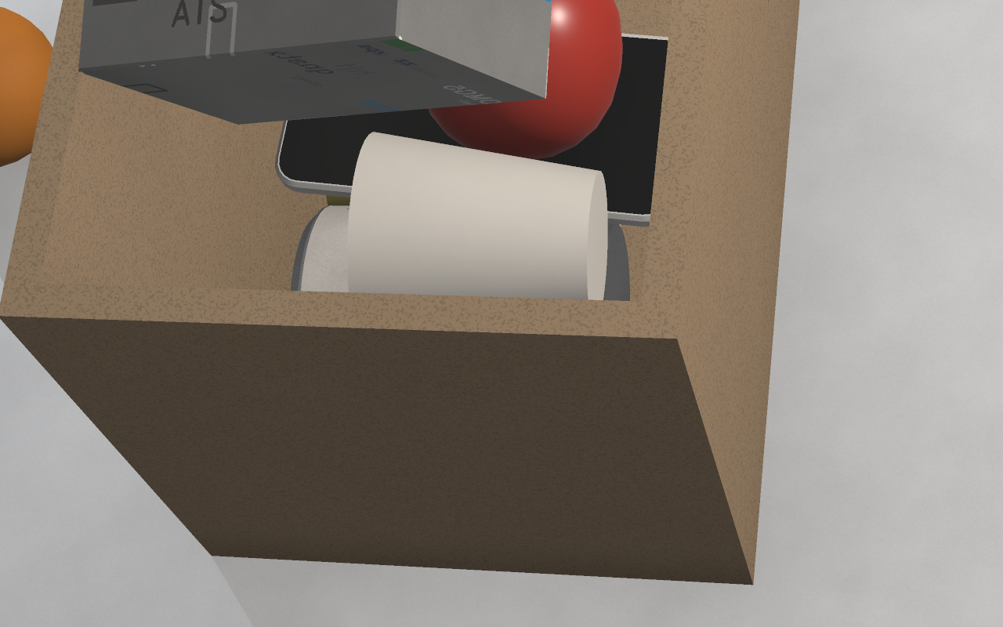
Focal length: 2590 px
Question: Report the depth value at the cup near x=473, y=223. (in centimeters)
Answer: 82.7 centimeters.

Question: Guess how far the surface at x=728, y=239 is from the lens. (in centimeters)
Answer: 81.2 centimeters.

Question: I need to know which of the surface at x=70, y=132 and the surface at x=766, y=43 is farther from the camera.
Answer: The surface at x=766, y=43.

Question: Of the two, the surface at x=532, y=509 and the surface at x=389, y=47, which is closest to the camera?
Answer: The surface at x=389, y=47.

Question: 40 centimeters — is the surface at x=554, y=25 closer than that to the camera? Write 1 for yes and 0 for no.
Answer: 0

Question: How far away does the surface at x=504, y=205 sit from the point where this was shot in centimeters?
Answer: 82.9 centimeters.

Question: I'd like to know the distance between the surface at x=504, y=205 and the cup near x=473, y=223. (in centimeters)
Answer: 1.2 centimeters.

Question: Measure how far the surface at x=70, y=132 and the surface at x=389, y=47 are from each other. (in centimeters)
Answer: 11.1 centimeters.

